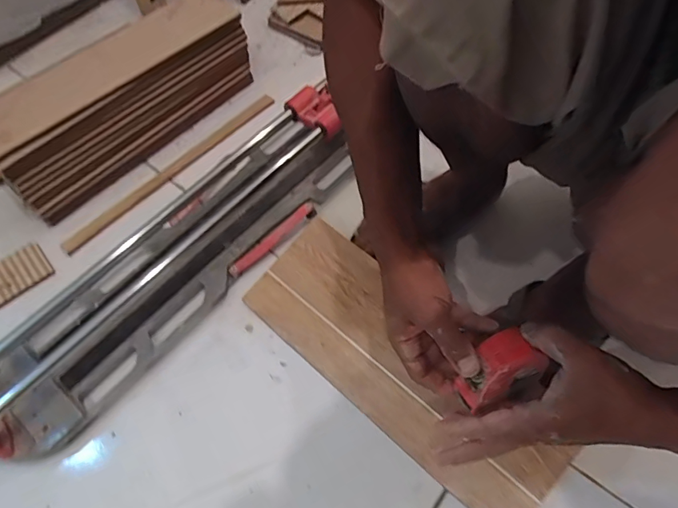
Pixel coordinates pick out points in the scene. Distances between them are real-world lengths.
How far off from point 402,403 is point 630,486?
0.823 feet

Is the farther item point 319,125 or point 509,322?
point 319,125

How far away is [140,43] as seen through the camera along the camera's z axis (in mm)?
677

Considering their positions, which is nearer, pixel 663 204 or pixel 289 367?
pixel 663 204

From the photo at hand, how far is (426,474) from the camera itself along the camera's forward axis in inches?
18.32

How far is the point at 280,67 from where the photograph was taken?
80.9cm

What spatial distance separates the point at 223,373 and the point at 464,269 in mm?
344

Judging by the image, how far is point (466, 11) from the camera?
21.9 cm

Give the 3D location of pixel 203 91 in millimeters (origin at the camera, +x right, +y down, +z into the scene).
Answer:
(-210, -249, 704)

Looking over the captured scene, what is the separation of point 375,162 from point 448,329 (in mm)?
158

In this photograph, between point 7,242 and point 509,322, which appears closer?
point 509,322

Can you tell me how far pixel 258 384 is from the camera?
0.520 meters

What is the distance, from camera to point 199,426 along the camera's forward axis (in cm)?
49.4

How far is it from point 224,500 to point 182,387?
0.446 feet

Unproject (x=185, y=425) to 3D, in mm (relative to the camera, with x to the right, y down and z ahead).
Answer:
(-177, 198, 495)

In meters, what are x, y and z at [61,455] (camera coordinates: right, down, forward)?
(-0.307, 0.223, 0.467)

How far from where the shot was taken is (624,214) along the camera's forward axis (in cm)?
19.7

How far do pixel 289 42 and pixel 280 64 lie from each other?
5.6cm

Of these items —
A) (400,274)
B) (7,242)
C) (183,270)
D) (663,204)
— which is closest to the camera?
(663,204)

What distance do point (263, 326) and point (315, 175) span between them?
9.28 inches

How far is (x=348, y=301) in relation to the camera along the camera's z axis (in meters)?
0.556

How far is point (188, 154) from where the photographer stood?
2.295 feet

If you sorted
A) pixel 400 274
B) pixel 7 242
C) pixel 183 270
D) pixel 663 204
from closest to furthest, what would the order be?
pixel 663 204 → pixel 400 274 → pixel 183 270 → pixel 7 242
